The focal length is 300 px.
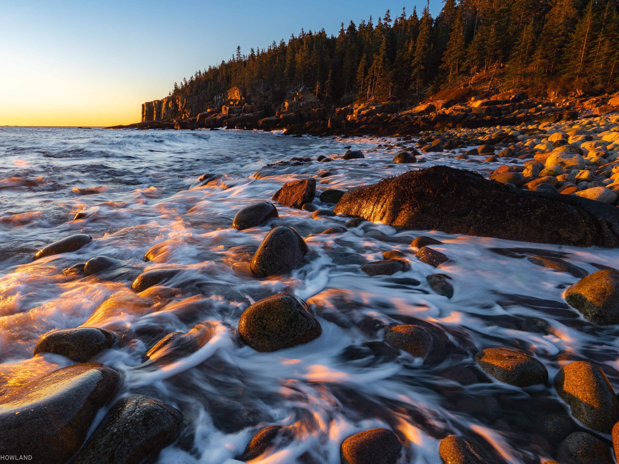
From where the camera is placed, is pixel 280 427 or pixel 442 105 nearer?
pixel 280 427

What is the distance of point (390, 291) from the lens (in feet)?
10.4

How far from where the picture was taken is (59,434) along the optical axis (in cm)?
144

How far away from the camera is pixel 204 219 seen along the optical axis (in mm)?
5880

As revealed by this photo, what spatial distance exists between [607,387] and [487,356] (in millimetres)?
605

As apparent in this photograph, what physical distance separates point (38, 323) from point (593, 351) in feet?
15.1

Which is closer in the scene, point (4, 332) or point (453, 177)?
point (4, 332)

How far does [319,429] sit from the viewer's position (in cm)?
176

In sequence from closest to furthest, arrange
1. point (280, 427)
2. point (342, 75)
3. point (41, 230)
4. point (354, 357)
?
point (280, 427), point (354, 357), point (41, 230), point (342, 75)

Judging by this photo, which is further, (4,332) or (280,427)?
(4,332)

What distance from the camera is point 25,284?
10.9ft

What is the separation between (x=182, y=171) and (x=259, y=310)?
1132cm

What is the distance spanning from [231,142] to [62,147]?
12208mm

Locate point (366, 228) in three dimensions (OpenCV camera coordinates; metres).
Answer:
(0.90, -0.05, 4.85)

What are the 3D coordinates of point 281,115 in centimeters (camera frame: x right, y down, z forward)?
(-520, -2123, 5470)

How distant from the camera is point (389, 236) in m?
4.54

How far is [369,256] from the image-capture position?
3990 millimetres

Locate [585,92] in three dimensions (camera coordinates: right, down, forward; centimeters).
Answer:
(3072, -1560, 3431)

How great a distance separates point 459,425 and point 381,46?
7382 cm

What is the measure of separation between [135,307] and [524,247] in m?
4.64

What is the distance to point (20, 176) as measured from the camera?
9.39 metres

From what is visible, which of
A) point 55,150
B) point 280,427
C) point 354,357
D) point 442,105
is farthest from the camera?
point 442,105

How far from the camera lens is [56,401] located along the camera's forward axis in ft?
5.01
